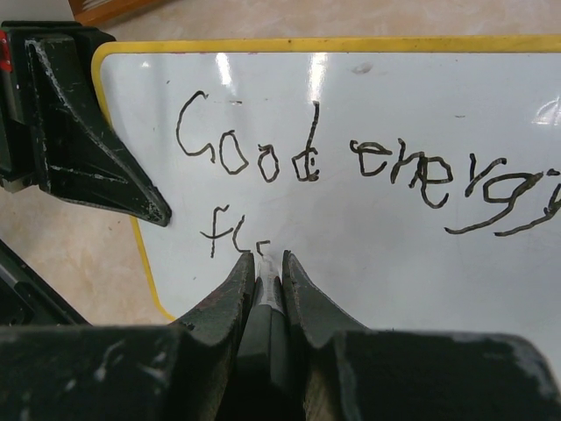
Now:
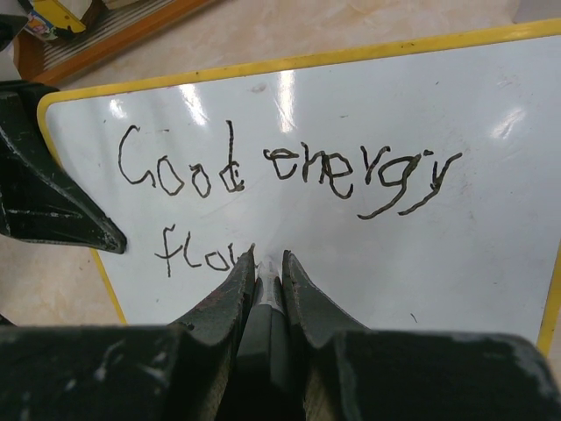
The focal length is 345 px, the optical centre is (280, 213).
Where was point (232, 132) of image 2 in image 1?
[318, 115]
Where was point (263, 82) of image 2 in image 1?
[369, 63]
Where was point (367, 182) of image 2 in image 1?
[467, 195]
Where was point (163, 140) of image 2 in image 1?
[233, 113]
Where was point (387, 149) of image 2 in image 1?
[503, 162]
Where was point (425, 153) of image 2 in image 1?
[549, 172]
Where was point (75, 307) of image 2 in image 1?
[101, 267]
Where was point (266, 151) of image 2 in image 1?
[353, 142]
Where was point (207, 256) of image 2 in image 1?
[259, 243]
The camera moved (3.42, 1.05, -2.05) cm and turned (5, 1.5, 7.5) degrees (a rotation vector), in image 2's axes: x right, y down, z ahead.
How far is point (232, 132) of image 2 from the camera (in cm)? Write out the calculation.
Match in image 1: (318, 115)
Lens distortion: small
Without the rotation = (318, 115) rotated by (-5, -1.5, -7.5) degrees = (297, 144)
Parallax in x = 297 - 232 = 65 px
Pixels from centre = 297 - 280 = 17 px
Depth = (focal length × move right - pixels from centre × move ahead) / parallax = (345 × 3.42 - 17 × (-2.05)) / 65 = (1179.9 - (-34.85)) / 65 = 1214.75 / 65 = 18.7 cm
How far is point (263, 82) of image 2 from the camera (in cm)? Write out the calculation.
Match in image 1: (369, 63)
Lens distortion: small
Without the rotation = (369, 63) rotated by (-5, -1.5, -7.5) degrees = (339, 89)
Parallax in x = 339 - 263 = 76 px
Pixels from centre = 339 - 280 = 59 px
Depth = (focal length × move right - pixels from centre × move ahead) / parallax = (345 × 3.42 - 59 × (-2.05)) / 76 = (1179.9 - (-120.95)) / 76 = 1300.85 / 76 = 17.1 cm
